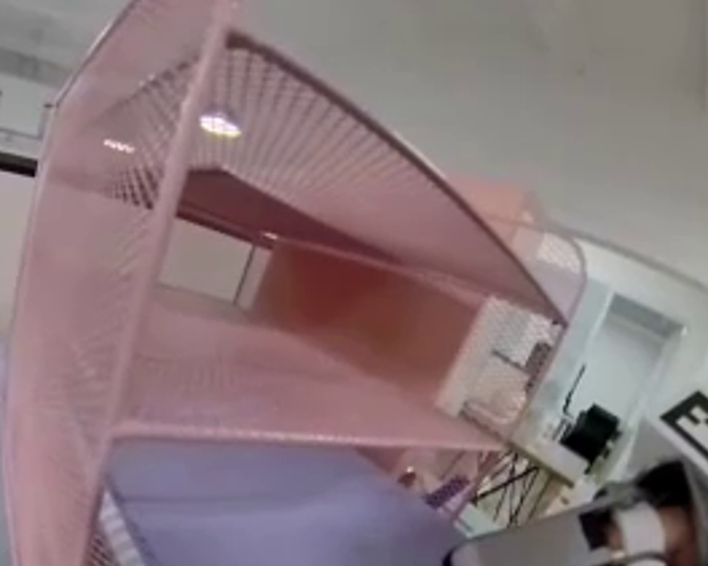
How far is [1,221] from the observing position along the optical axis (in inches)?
16.44

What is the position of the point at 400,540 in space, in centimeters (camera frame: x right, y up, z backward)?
(3.6, -13.9, -20.6)

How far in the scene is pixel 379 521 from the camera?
218 mm

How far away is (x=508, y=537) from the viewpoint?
0.177 metres

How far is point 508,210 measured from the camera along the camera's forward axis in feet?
1.033

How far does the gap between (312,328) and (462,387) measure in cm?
13.4

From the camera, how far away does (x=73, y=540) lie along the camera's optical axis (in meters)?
0.080

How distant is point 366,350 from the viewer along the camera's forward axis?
33.3cm

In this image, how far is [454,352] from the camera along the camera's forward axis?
0.996 ft

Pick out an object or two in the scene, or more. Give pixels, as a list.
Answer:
- pink mesh desk organizer [127,296]
- lavender spiral notebook [312,537]

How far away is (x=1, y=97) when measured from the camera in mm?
4267

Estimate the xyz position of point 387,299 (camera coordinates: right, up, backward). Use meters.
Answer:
(0.026, -0.012, -0.337)
